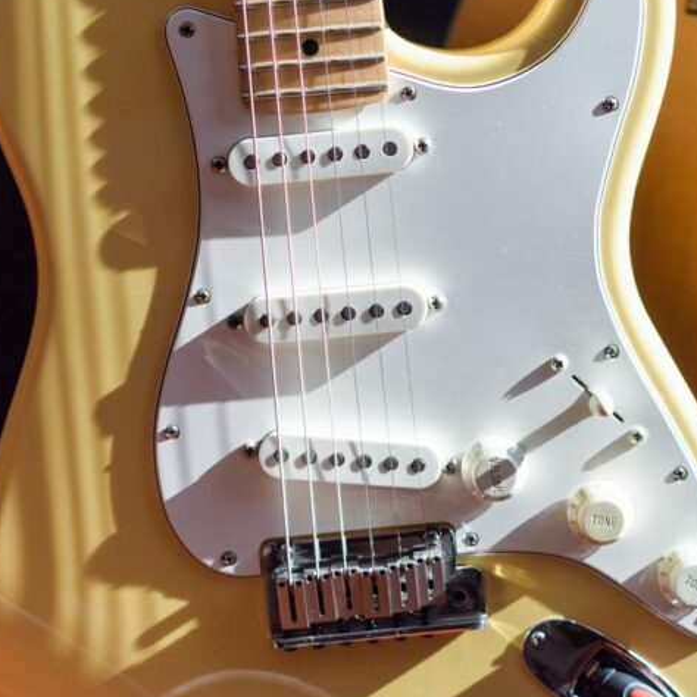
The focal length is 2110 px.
The length of the tremolo bridge near column 369, row 587 is about 3.1 in.
The length of the fret wire near column 313, row 30 is about 2.2 in.
